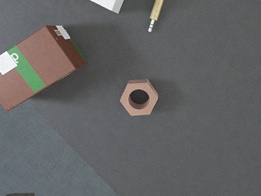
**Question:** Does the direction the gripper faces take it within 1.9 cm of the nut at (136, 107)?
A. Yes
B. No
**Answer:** B

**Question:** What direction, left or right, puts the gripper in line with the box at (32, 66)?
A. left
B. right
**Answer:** A

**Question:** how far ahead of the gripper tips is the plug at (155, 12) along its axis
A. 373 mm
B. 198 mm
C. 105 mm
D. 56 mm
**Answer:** B

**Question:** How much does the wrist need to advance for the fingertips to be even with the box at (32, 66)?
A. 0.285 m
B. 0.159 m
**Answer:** B

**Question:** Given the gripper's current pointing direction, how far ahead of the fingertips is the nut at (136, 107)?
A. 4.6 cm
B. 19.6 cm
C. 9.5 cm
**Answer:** B

